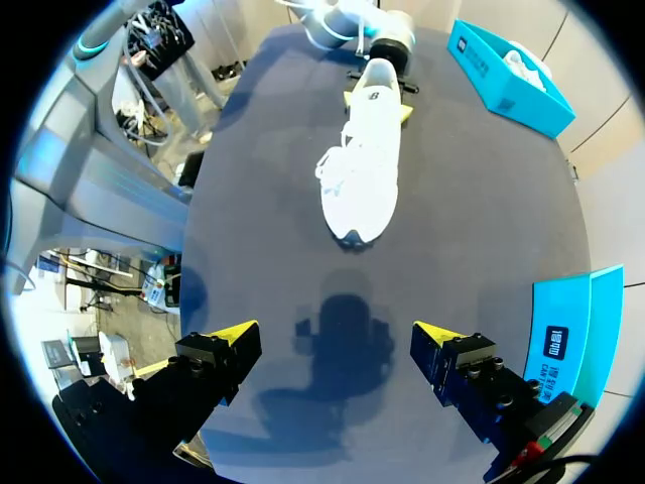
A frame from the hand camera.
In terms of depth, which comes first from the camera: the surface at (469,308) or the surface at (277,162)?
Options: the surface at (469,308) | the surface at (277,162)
the surface at (469,308)
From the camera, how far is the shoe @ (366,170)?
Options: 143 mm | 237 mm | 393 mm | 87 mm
237 mm
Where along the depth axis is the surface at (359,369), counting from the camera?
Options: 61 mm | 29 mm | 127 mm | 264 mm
264 mm
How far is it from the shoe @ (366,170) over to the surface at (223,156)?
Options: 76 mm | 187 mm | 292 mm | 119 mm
292 mm
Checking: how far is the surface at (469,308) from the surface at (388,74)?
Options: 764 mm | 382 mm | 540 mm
382 mm
